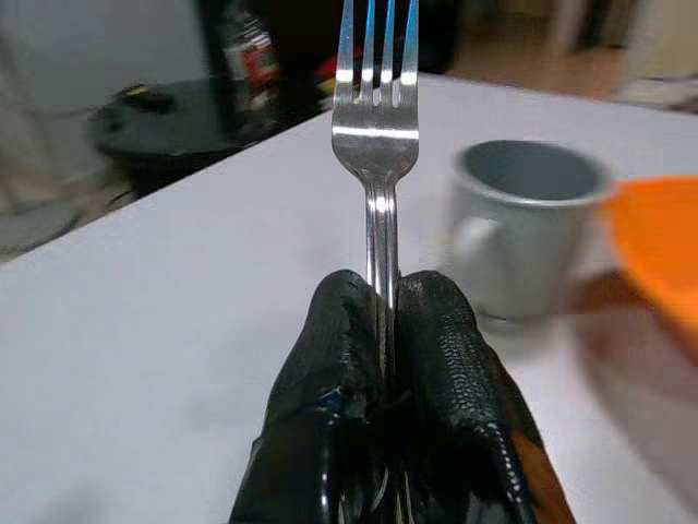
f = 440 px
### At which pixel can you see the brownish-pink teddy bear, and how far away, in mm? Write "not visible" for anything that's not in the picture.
not visible

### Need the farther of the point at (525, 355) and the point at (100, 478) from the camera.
The point at (525, 355) is farther.

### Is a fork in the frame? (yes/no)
yes

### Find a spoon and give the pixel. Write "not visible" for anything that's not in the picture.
not visible

